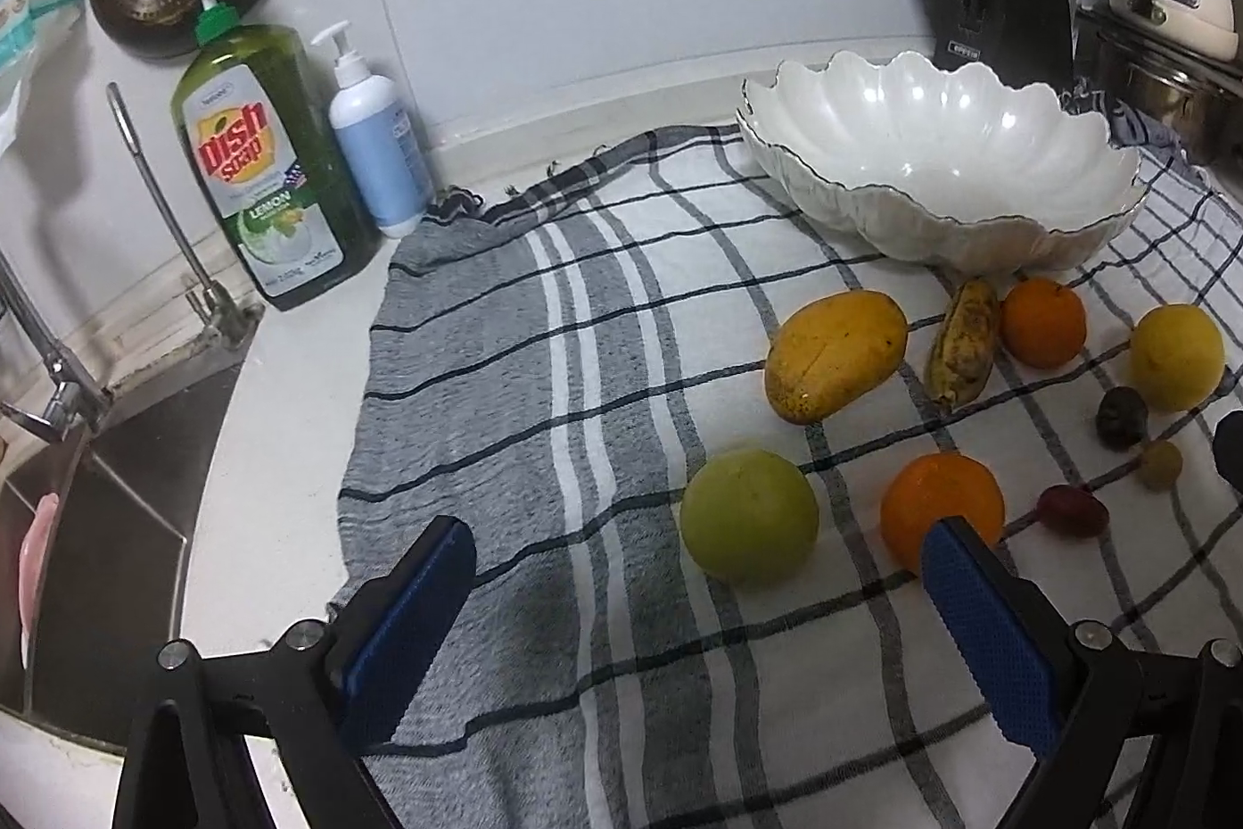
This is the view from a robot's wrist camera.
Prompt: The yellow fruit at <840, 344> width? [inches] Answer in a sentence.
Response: It's about 1.8in across.

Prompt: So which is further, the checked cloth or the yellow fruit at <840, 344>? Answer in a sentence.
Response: The yellow fruit lies farther out.

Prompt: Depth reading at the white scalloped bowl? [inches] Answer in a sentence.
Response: That's 14.5in.

